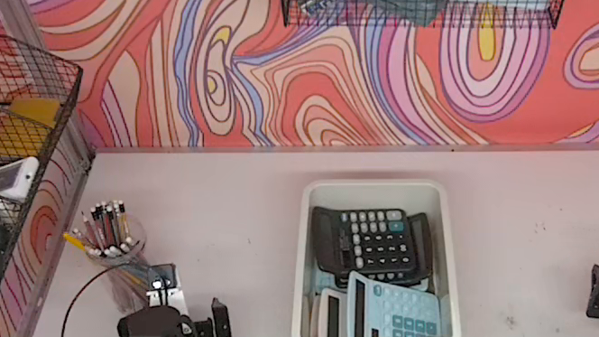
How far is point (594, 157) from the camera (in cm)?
124.9
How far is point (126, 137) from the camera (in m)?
1.238
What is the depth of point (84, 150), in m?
1.228
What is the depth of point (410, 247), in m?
0.970
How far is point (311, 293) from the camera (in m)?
0.982
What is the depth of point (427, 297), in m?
0.948
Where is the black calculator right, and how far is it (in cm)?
(390, 243), 97.1 cm
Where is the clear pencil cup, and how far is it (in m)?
(102, 229), 0.937 m
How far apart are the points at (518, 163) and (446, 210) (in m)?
0.319
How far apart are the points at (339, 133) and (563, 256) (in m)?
0.461
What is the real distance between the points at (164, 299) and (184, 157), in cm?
49.9
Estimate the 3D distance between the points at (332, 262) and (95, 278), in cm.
31.6
